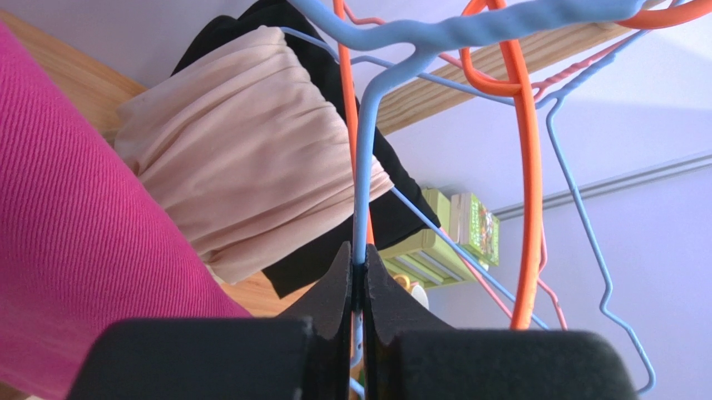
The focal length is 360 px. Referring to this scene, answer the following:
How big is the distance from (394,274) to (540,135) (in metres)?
0.474

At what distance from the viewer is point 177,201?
1.091 ft

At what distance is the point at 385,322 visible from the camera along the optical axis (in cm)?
7.4

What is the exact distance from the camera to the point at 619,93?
2.063ft

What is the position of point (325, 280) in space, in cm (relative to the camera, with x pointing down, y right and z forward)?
(2.2, -1.0, 10.3)

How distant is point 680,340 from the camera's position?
2.483ft

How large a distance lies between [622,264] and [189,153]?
968 mm

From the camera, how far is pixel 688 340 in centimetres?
74.8

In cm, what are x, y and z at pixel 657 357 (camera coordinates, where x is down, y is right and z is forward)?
(33.2, 63.8, 76.9)

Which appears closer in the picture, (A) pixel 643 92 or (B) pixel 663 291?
(A) pixel 643 92

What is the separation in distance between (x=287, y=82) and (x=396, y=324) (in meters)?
0.252

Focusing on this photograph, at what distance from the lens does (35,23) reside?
0.448m

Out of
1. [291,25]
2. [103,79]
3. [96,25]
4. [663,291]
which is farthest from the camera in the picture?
[663,291]

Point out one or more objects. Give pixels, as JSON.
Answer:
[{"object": "thin blue wire hanger", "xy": [364, 166]}]

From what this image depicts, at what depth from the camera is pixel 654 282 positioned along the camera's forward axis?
0.810 m

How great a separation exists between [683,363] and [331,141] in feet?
2.991

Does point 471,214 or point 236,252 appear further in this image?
point 471,214

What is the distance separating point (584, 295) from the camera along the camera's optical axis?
884 mm
